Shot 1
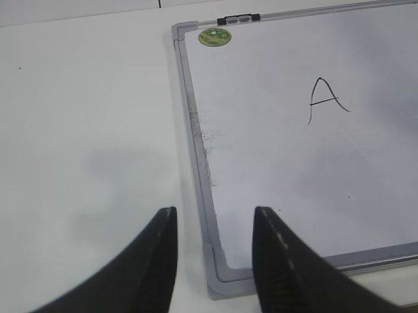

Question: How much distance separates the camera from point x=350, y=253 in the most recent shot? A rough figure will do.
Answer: 12 inches

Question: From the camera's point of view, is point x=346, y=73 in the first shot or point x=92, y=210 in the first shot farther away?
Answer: point x=346, y=73 in the first shot

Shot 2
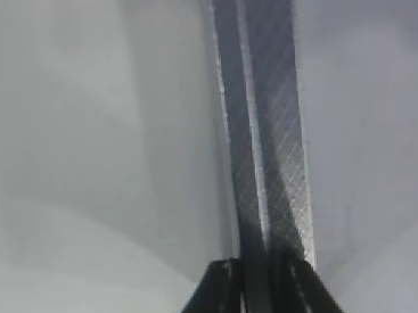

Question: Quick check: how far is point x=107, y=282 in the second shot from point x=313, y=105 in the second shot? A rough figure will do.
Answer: 2 inches

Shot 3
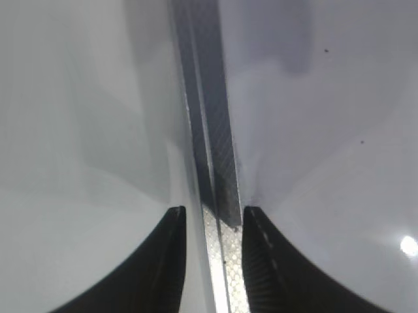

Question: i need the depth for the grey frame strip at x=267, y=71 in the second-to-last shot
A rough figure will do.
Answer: 4 inches

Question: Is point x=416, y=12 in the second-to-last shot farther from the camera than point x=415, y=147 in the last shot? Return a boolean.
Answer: false

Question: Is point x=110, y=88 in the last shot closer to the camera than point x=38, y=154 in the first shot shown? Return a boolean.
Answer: true

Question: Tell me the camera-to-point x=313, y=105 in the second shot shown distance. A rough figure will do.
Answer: 4 inches

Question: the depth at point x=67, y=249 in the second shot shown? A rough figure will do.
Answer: 5 inches

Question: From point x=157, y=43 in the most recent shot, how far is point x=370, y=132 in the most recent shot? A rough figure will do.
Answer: 4 inches

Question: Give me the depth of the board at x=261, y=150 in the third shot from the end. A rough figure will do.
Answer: 15 inches

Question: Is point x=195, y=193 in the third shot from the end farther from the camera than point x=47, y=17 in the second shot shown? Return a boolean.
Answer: true

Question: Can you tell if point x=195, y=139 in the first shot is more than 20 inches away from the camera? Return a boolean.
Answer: false

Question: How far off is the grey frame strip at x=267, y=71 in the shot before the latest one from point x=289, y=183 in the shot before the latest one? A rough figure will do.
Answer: 1 inch

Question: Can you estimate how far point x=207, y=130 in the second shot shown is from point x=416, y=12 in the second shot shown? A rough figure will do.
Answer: 2 inches

